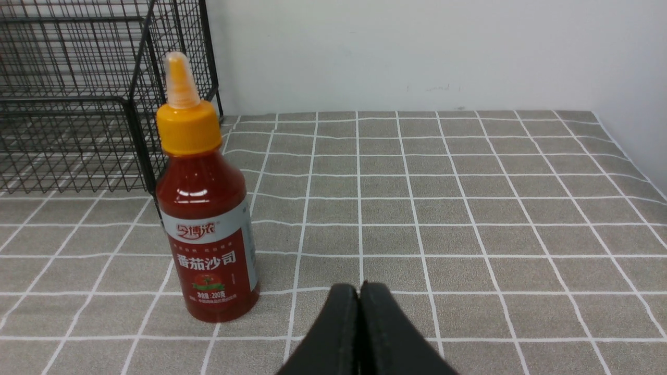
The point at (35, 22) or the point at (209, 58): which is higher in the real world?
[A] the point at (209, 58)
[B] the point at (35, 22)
[B] the point at (35, 22)
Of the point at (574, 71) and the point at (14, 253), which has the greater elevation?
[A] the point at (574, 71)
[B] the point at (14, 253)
[A] the point at (574, 71)
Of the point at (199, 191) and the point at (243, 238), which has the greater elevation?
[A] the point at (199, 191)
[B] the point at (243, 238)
[A] the point at (199, 191)
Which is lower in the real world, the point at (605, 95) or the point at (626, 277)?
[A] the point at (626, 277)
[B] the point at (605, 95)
[A] the point at (626, 277)
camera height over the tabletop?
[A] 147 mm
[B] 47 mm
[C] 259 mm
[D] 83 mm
[C] 259 mm
